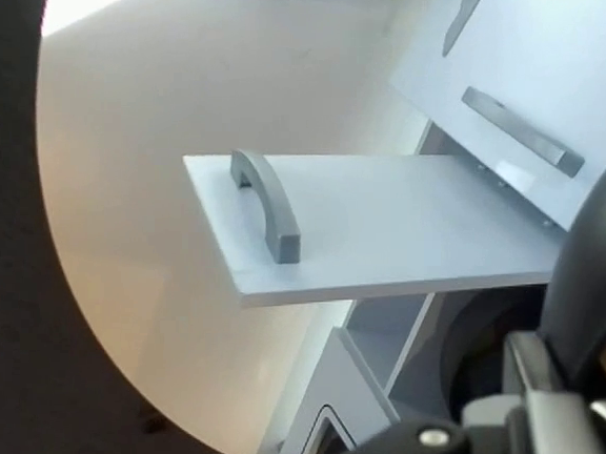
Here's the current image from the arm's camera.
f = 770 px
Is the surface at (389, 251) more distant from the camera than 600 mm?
no
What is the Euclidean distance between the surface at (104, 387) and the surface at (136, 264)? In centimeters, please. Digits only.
104.0
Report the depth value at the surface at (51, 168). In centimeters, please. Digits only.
70.8
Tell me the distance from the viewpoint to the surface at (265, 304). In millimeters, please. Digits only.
403
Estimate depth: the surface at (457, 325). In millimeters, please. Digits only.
632
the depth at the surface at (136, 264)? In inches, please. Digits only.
30.3
